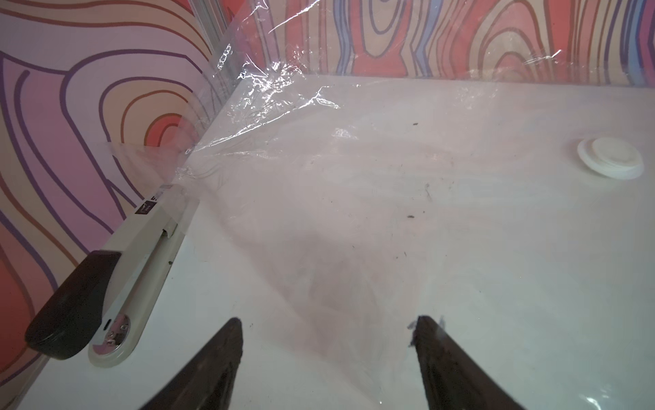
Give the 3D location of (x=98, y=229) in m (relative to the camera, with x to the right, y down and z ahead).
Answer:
(-0.263, 0.030, 0.262)

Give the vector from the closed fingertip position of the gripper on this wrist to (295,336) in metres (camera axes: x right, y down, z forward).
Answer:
(-0.025, 0.050, 0.088)

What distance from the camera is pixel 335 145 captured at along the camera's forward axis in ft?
0.974

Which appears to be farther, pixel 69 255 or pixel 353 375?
pixel 69 255

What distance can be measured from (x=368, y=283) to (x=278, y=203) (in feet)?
0.406

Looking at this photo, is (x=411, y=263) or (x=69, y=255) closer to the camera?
(x=411, y=263)

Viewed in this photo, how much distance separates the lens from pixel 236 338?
0.291 feet

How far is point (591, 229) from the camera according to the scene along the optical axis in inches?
8.13

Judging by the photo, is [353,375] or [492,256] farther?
[492,256]

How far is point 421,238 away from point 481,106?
0.715ft

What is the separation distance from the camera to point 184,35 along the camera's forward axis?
346mm

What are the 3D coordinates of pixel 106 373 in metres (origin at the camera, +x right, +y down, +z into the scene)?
(-0.175, 0.128, 0.181)

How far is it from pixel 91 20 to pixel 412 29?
39.6 centimetres

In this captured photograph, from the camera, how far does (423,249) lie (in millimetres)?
211

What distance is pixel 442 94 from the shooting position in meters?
0.335

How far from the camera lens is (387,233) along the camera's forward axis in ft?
0.730

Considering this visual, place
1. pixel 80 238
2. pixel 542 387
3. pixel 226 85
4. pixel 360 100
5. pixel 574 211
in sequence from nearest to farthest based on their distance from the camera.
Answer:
1. pixel 542 387
2. pixel 574 211
3. pixel 80 238
4. pixel 360 100
5. pixel 226 85

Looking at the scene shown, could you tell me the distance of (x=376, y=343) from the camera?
17.5 centimetres

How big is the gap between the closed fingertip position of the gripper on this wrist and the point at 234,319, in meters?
0.039

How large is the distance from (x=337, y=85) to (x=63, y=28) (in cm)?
31.1

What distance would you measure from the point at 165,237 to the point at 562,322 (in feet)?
1.140

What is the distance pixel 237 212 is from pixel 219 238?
0.032m

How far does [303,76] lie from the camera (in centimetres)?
39.8

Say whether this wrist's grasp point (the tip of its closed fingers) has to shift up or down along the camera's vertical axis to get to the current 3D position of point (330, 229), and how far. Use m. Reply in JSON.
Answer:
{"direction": "up", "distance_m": 0.025}

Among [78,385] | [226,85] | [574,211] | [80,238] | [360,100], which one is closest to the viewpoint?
[78,385]

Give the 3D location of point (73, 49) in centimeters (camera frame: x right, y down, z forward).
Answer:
(-25.3, -14.2, 22.7)

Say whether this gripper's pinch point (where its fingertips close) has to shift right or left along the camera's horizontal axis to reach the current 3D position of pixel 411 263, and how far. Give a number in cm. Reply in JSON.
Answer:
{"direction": "right", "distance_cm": 7.6}
